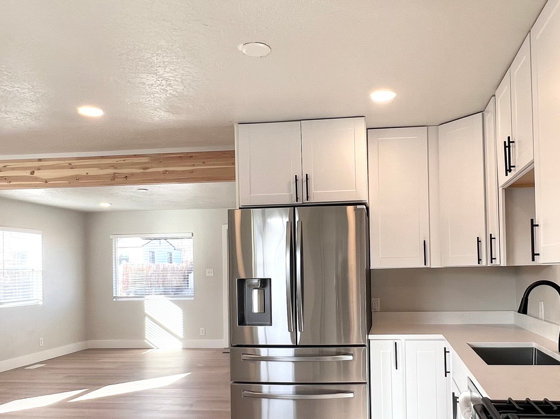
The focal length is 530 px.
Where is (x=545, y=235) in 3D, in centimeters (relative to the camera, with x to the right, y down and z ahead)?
(103, 10, 194)

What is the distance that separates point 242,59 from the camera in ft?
8.85

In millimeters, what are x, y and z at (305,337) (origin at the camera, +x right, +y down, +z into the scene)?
(174, 827, 3345)

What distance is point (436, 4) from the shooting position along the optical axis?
82.6 inches

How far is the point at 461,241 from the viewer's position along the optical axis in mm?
3527

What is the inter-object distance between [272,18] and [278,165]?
5.06 ft

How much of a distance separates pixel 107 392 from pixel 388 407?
3802 mm

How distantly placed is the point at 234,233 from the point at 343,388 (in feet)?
4.01

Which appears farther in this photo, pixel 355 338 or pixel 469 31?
pixel 355 338

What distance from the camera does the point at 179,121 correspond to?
12.6 ft

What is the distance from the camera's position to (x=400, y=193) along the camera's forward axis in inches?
149

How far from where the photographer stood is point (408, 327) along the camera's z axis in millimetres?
3717

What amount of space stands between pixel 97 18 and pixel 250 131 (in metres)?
1.57

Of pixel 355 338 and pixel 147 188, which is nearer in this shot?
pixel 355 338

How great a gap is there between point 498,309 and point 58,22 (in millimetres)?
3246

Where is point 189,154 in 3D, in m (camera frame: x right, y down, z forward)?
(-0.72, -0.44, 4.74)

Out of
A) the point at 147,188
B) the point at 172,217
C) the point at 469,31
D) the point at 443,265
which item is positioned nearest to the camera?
the point at 469,31

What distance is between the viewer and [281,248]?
3.45 metres

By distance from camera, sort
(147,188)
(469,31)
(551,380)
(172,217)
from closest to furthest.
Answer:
(551,380) < (469,31) < (147,188) < (172,217)

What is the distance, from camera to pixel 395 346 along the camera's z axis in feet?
11.1

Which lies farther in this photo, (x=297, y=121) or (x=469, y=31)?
(x=297, y=121)

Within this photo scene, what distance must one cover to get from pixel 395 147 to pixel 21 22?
7.80ft

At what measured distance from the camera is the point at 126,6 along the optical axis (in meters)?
2.22
